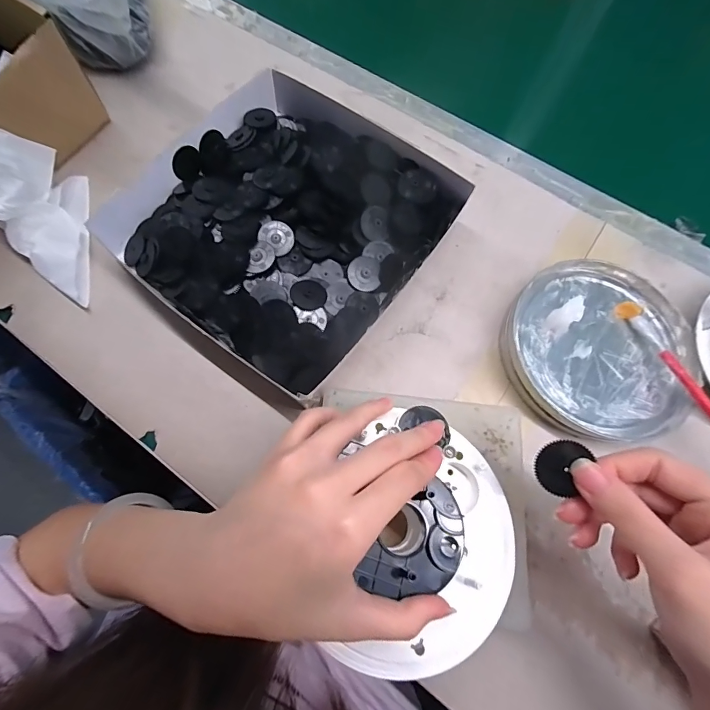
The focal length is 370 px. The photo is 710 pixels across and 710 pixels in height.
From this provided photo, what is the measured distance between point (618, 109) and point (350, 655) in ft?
2.710

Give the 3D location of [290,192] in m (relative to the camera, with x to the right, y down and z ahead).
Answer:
(-0.051, -0.126, 0.283)

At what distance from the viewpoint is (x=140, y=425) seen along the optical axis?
254mm

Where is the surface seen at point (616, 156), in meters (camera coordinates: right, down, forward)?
(0.437, -0.335, 0.645)

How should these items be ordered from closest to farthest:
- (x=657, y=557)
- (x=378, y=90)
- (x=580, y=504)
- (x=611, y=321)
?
(x=657, y=557), (x=580, y=504), (x=611, y=321), (x=378, y=90)

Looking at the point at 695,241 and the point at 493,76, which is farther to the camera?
the point at 493,76

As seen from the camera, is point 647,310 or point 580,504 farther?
point 647,310

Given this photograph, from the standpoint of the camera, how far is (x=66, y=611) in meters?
0.214

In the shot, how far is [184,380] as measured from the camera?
27.3 cm

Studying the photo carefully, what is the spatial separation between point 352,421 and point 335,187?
18.8cm

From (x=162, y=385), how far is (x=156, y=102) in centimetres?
28.0

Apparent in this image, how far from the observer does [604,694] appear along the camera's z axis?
0.228 metres

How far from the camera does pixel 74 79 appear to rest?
276 millimetres

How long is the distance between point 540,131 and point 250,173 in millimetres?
670

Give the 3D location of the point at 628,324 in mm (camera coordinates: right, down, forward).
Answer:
(200, -23, 285)

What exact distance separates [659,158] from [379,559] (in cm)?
74.1

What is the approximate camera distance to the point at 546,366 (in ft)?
0.883

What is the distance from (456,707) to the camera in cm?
22.1

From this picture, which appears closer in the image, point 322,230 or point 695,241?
point 322,230

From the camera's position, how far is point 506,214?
0.322 meters

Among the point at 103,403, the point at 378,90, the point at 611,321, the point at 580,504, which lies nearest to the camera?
the point at 580,504

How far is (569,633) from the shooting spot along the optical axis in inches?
9.24

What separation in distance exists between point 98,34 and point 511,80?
0.645 m
